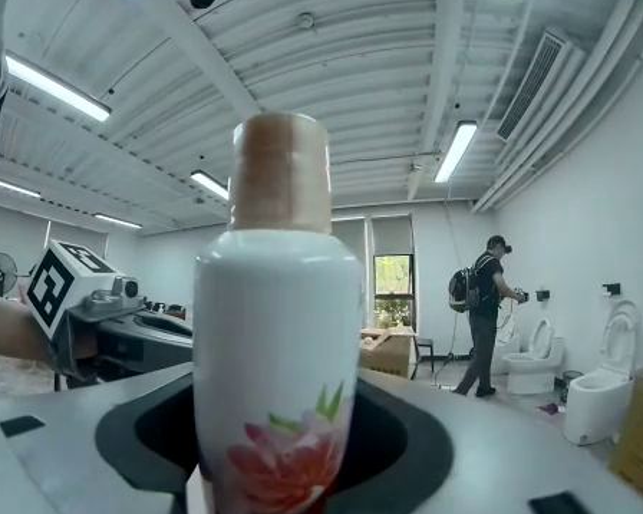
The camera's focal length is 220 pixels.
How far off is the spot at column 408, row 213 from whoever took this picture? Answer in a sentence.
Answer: The distance between the lens and the spot at column 408, row 213 is 405 centimetres.
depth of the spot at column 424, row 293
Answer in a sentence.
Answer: The estimated depth of the spot at column 424, row 293 from the camera is 377 centimetres.
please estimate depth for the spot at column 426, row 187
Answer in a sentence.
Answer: The range from the camera to the spot at column 426, row 187 is 374 centimetres.
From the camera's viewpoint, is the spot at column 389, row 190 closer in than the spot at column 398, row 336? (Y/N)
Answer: N
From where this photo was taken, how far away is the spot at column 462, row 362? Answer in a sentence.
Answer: By my estimate, the spot at column 462, row 362 is 304 centimetres from the camera.
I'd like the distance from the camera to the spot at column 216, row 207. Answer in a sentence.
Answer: The spot at column 216, row 207 appears at a camera distance of 397 centimetres.
